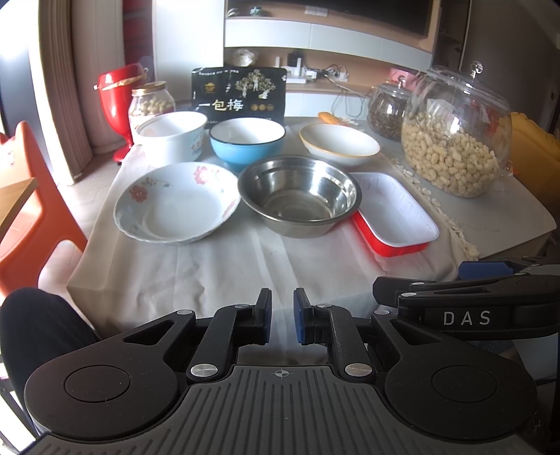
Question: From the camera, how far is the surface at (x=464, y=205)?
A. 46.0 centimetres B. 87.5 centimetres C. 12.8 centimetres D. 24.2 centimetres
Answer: A

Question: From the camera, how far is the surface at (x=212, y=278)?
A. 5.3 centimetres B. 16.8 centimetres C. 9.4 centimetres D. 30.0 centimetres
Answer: D

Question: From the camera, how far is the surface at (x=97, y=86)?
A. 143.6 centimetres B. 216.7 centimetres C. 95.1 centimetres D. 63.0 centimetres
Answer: C

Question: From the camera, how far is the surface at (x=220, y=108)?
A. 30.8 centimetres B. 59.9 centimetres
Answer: B

